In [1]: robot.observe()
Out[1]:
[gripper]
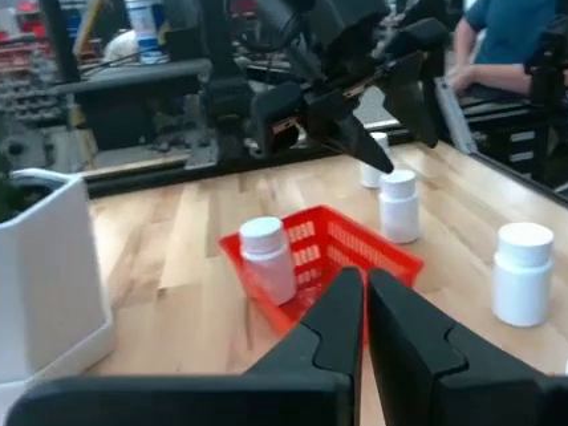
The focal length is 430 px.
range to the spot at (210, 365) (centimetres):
34.3
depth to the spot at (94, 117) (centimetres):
105.9
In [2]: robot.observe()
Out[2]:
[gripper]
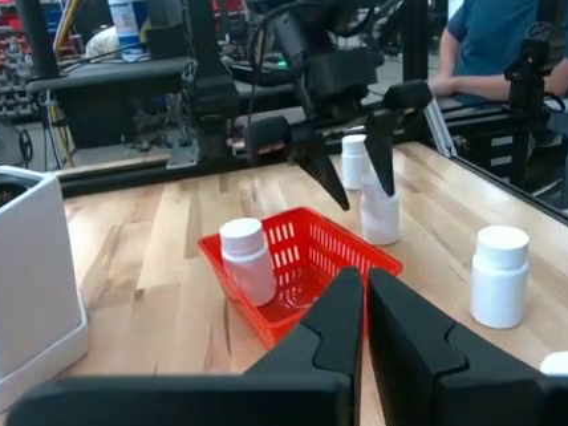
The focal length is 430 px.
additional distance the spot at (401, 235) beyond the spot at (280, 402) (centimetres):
44.4
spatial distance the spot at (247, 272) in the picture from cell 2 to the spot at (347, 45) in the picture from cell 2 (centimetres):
21.9
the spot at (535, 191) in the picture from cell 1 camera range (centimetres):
51.3
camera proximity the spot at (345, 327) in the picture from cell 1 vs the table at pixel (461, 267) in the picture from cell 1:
spot at (345, 327) in the picture from cell 1
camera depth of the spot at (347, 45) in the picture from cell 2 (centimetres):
38.1
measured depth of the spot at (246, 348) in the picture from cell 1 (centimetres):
35.3
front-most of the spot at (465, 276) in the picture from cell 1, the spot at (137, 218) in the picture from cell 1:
spot at (465, 276) in the picture from cell 1
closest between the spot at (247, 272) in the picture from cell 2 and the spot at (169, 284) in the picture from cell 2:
spot at (247, 272) in the picture from cell 2
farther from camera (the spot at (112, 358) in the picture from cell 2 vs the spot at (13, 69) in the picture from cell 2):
spot at (13, 69) in the picture from cell 2
